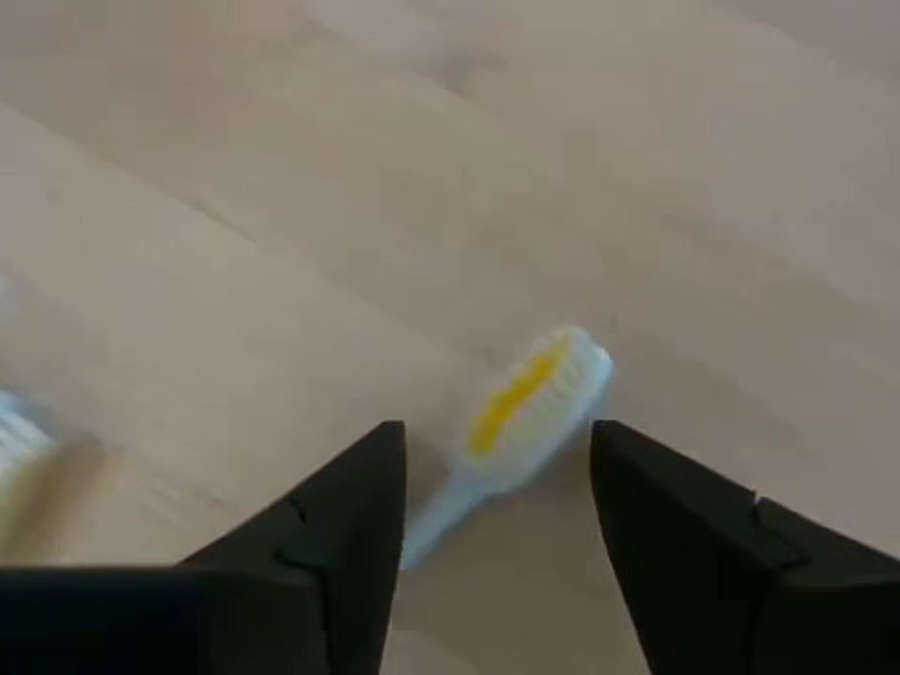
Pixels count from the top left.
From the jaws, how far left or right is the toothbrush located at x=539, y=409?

right by 0.008m

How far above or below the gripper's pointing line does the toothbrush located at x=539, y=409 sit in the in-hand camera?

up by 0.005m

